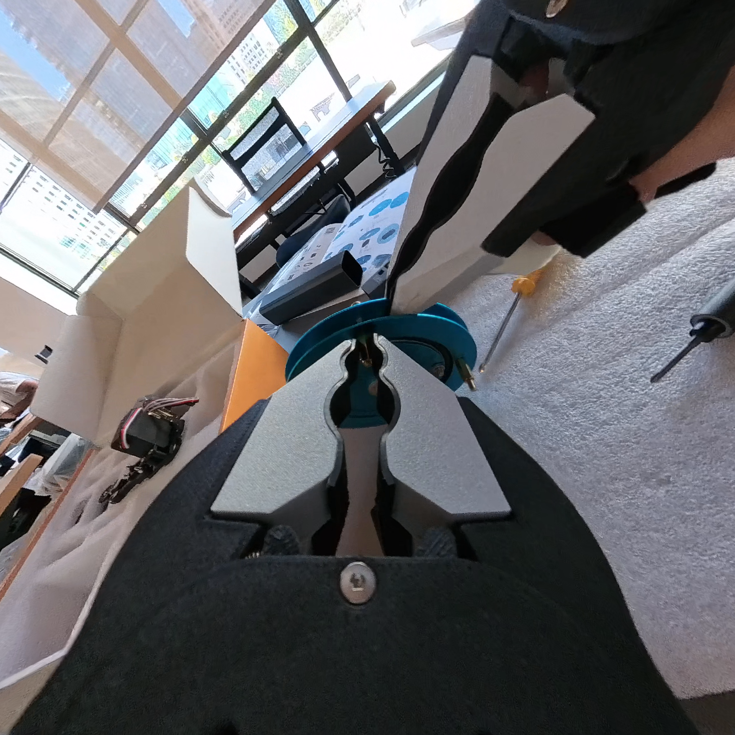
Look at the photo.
Of the black-handled driver at 700,338 and the surface at 292,244, which has the smaller depth? -> the black-handled driver at 700,338
What's the camera depth reading for the surface at 56,286? -> approx. 3.44 meters
Looking from the camera, how much further away is the surface at 54,115 than the yellow-handled screwdriver at 524,286? -> approx. 2.31 meters
The surface at 531,469 or the surface at 204,14: which one is nearer the camera? -> the surface at 531,469
What's the depth of the surface at 141,53 in this frame? -> approx. 2.40 meters
What's the distance to the surface at 722,266 from the camera position? -> approx. 0.17 meters
Not the pixel distance, the real one: how far is the black-handled driver at 700,338 from the yellow-handled screwdriver at 524,286? -> approx. 0.11 meters
Measure how far the surface at 141,53 and the surface at 56,286 are from each other. -> approx. 2.53 meters
